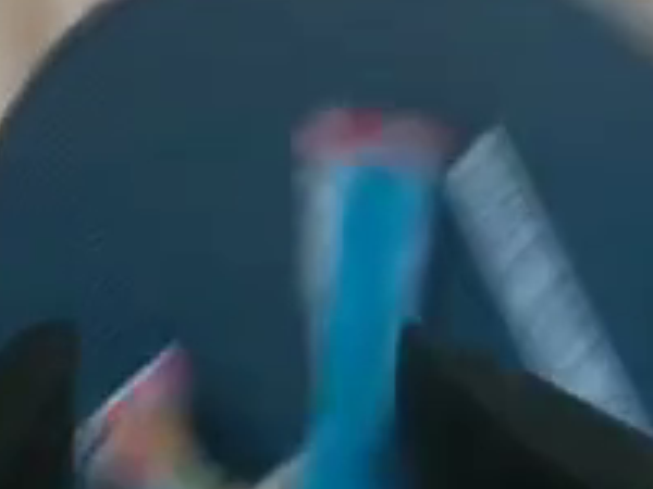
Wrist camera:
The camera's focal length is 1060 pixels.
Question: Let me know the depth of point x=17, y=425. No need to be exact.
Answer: 78mm

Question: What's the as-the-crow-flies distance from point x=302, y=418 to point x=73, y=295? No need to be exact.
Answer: 115mm

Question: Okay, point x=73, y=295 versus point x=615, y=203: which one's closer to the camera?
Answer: point x=615, y=203

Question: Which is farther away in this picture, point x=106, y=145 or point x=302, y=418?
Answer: point x=106, y=145

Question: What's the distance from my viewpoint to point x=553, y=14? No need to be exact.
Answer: 304mm

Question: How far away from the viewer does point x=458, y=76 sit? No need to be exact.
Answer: 318mm

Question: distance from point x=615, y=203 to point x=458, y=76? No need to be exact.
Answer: 59mm

